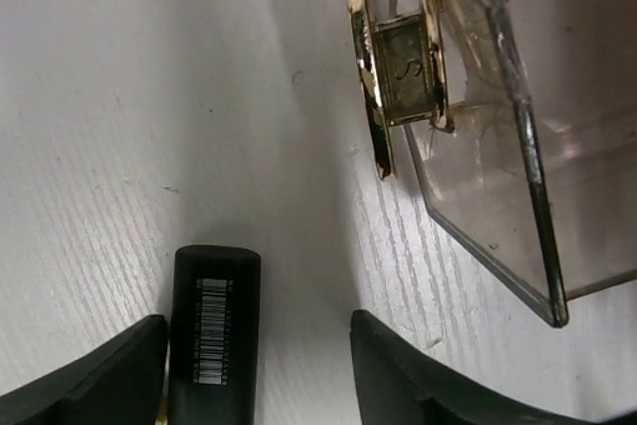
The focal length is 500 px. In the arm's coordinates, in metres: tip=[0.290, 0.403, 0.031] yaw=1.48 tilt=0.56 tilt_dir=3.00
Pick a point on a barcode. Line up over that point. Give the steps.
Barcode: pixel (211, 330)
Going straight down, the gripper lands at: (258, 322)
Error right in the picture ~ -0.013 m
Error up in the picture ~ 0.003 m
Picture right, in the arm's axes = (cos(yaw), sin(yaw)) = (cos(1.48), sin(1.48)) = (0.091, 0.996)
Picture up, in the arm's axes = (-sin(yaw), cos(yaw)) = (-0.996, 0.091)
Move = error right * picture right + error up * picture up = -0.013 * (0.091, 0.996) + 0.003 * (-0.996, 0.091) = (-0.004, -0.013) m
Goal = tip + move = (0.290, 0.403) + (-0.004, -0.013) = (0.286, 0.390) m
Distance to move = sqrt((-0.004)**2 + (-0.013)**2) = 0.014 m
Lined up to begin with (within 0.02 m)? 0.014 < 0.02, so yes
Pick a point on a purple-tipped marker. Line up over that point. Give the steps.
Purple-tipped marker: pixel (216, 279)
Going straight down, the gripper lands at: (258, 322)
Error right in the picture ~ -0.011 m
Error up in the picture ~ 0.018 m
Picture right, in the arm's axes = (cos(yaw), sin(yaw)) = (cos(1.48), sin(1.48)) = (0.091, 0.996)
Picture up, in the arm's axes = (-sin(yaw), cos(yaw)) = (-0.996, 0.091)
Move = error right * picture right + error up * picture up = -0.011 * (0.091, 0.996) + 0.018 * (-0.996, 0.091) = (-0.019, -0.009) m
Goal = tip + move = (0.290, 0.403) + (-0.019, -0.009) = (0.271, 0.394) m
Distance to move = sqrt((-0.019)**2 + (-0.009)**2) = 0.021 m
Lined up to begin with (within 0.02 m)? 0.021 >= 0.02, so no
